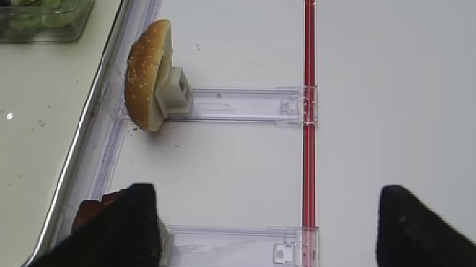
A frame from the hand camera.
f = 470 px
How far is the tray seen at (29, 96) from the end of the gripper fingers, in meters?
0.376 m

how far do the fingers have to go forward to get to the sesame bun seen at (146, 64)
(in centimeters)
22.6 cm

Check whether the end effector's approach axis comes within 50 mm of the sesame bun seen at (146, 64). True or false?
false

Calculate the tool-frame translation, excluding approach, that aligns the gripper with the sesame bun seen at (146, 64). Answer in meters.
left 0.088 m, down 0.034 m

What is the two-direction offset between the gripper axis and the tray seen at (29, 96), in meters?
left 0.215 m, down 0.087 m

